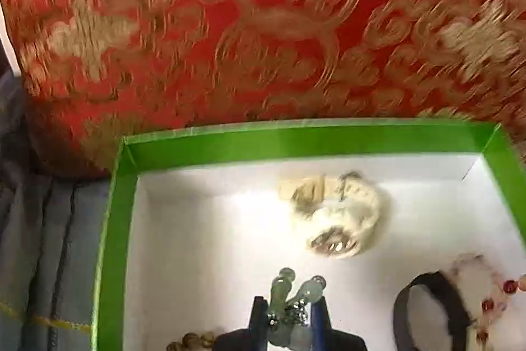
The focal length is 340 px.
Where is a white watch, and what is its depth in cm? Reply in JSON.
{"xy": [337, 216], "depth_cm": 20.9}
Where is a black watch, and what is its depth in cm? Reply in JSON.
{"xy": [430, 339], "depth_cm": 20.8}
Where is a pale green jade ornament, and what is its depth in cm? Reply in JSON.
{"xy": [295, 303], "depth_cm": 11.6}
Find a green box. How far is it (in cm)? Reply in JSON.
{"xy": [113, 255], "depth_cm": 16.9}
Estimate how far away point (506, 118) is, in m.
0.216
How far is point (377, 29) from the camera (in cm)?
15.8
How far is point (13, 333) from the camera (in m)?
0.154
